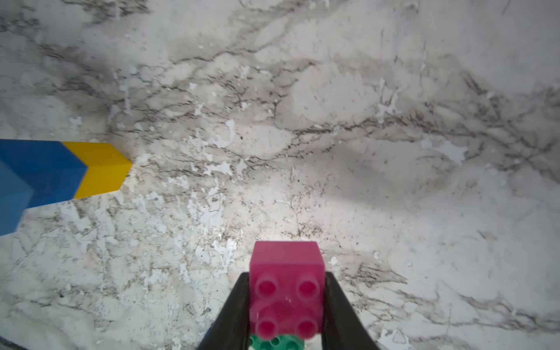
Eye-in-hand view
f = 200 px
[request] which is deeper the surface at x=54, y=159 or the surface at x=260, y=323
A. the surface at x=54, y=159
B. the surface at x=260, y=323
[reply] A
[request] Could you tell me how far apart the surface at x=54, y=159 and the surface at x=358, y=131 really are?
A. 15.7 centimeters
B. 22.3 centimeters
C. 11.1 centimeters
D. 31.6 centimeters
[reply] B
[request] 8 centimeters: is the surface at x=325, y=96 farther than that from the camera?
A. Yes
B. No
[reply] A
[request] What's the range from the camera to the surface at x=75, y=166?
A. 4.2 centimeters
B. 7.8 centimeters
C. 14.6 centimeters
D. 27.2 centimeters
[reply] C
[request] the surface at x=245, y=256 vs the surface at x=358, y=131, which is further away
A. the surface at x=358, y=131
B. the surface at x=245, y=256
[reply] B
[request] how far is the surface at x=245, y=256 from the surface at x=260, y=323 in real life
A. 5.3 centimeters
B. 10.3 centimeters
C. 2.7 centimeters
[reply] B
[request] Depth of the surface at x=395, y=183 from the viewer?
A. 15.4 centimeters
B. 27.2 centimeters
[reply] A
